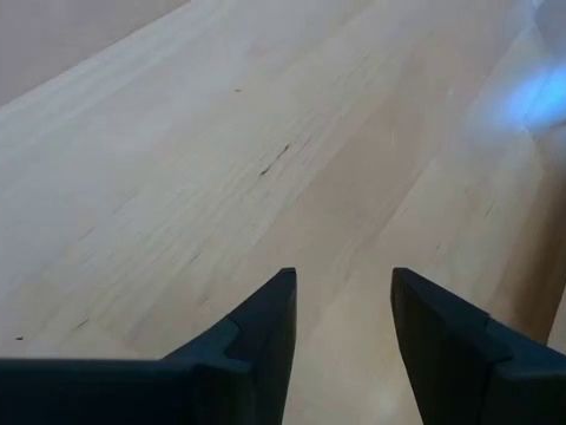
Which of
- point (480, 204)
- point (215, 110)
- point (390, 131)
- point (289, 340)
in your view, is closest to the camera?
point (289, 340)

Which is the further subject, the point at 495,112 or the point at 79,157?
the point at 495,112

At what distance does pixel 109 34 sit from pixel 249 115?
6.1cm

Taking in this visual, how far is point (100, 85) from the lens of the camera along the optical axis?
0.474 feet

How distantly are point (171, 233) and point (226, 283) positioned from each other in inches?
1.19

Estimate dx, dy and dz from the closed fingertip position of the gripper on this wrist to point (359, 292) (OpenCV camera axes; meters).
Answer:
(0.021, 0.020, 0.081)

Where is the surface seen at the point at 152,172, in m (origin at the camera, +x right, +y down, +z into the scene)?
(-0.050, -0.015, 0.149)

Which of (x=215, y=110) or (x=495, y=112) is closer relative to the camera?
(x=215, y=110)

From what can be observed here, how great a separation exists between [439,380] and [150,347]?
104 mm

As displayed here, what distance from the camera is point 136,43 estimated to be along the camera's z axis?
153 mm

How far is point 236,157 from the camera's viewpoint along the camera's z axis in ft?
0.55

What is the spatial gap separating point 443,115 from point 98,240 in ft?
0.70

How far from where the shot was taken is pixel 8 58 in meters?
0.13

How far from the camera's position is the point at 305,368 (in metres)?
0.17

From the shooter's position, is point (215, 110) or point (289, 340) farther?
point (215, 110)

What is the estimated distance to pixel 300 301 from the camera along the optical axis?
173mm

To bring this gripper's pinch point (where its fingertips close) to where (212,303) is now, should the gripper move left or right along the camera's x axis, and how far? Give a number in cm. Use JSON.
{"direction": "left", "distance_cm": 4.5}

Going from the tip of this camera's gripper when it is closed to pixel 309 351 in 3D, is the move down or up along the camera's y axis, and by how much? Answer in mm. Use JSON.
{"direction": "down", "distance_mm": 42}

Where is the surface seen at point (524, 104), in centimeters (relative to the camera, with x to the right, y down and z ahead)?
(19.7, -8.8, 29.8)

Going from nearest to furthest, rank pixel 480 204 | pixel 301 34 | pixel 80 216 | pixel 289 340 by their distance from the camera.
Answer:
pixel 289 340 → pixel 80 216 → pixel 301 34 → pixel 480 204

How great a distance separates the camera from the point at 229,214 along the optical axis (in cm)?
16.2

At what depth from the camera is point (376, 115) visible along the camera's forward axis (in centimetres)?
21.3

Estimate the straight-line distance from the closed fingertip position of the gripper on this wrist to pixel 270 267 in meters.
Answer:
0.06

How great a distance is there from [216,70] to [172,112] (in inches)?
1.15

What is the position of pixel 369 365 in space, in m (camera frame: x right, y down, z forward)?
(0.043, 0.076, 0.186)

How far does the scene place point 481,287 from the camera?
0.781ft

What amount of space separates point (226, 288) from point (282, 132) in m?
0.08
